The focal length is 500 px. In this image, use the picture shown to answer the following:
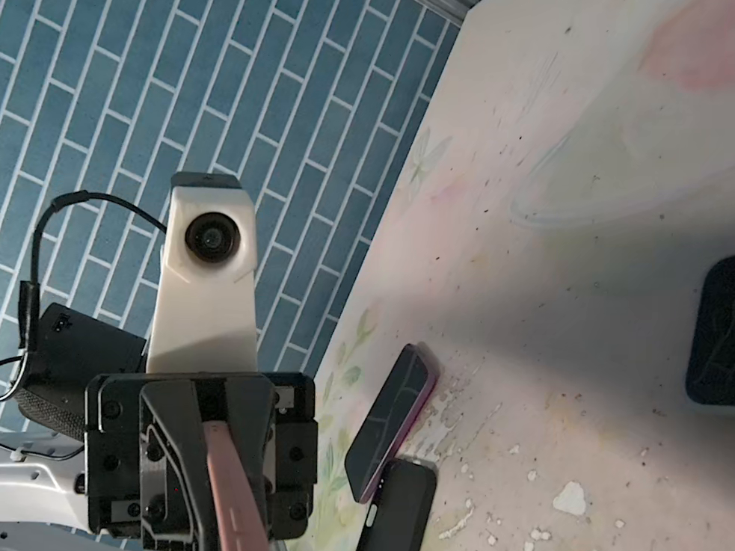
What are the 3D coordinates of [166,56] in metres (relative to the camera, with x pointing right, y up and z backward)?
(-0.285, 0.286, -0.698)

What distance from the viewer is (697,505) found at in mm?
253

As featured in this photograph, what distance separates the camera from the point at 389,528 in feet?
1.396

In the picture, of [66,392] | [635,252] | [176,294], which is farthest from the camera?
[635,252]

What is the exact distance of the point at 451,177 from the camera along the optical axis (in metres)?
0.613

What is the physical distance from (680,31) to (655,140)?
0.257 ft

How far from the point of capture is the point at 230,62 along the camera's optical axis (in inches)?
28.79

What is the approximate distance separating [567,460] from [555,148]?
24.6 cm

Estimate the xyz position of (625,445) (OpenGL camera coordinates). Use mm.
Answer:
(131, -86, -295)

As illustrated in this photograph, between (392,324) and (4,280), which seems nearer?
(392,324)

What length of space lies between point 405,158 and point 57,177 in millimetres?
517

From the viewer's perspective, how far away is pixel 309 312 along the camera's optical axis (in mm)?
798

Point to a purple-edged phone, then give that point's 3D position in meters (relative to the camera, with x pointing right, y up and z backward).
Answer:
(389, 421), at (0.018, -0.133, -0.492)

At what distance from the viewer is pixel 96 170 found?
672mm

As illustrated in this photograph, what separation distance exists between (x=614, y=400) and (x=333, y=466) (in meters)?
0.344

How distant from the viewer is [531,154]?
0.492m

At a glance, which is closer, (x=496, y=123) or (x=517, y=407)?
(x=517, y=407)

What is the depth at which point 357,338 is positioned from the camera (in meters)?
0.665
